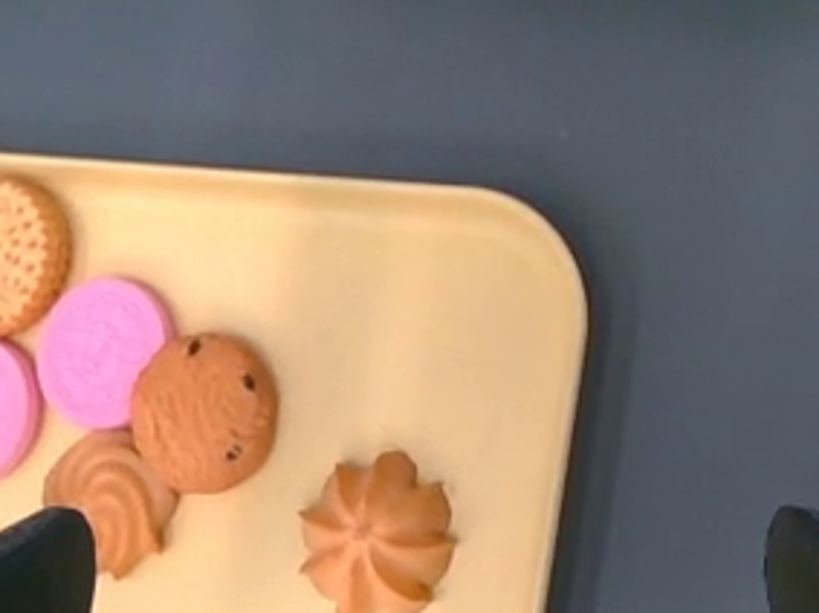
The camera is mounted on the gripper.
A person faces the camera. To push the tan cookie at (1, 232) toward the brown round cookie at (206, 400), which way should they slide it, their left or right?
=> left
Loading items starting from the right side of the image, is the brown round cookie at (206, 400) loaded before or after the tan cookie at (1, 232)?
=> before
